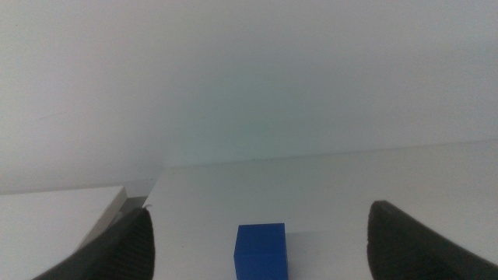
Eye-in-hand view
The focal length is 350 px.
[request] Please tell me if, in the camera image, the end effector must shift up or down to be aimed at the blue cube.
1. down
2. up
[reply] 1. down
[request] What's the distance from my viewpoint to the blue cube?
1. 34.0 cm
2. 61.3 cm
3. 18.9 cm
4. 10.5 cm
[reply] 1. 34.0 cm
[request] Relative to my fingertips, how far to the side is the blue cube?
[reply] 0.9 cm right
